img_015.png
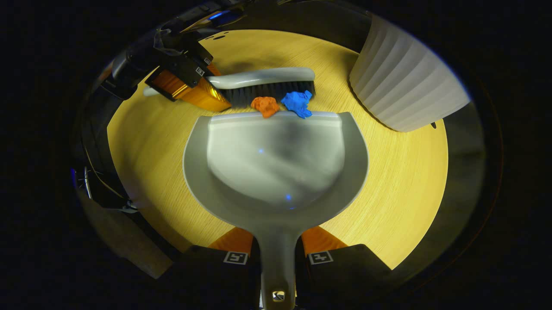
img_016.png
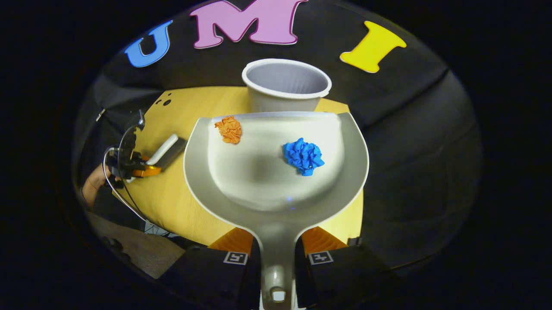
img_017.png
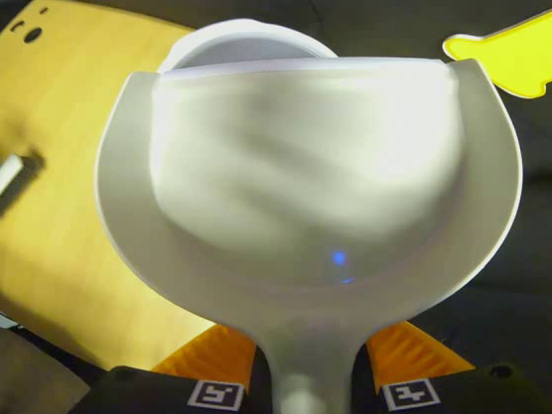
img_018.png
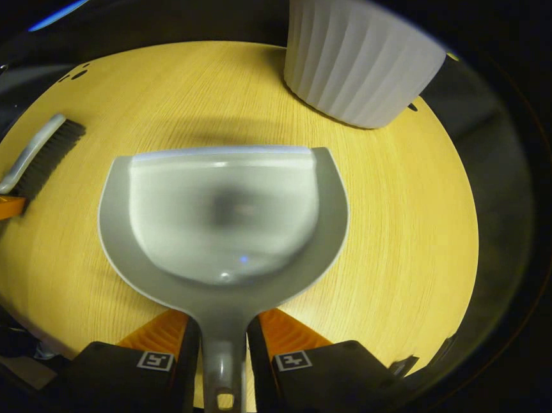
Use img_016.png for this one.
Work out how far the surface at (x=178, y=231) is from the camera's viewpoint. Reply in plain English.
Depth: 0.306 meters.
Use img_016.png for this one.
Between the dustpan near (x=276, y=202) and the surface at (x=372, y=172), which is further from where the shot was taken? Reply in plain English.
Looks like the surface at (x=372, y=172).
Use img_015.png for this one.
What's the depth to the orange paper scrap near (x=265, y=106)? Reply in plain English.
I'd estimate 0.163 meters.
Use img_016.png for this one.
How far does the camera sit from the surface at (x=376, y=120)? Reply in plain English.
Approximately 0.582 meters.
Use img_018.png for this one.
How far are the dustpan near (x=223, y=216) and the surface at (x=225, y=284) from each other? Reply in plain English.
Just about 0.062 meters.
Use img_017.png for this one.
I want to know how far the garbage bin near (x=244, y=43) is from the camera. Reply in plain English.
The depth is 0.326 meters.
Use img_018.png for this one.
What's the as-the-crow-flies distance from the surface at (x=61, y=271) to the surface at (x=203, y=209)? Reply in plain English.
approx 0.173 meters
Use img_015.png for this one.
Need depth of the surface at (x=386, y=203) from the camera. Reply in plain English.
0.153 meters.
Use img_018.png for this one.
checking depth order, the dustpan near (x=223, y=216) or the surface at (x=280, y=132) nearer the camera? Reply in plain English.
I'd say the dustpan near (x=223, y=216).
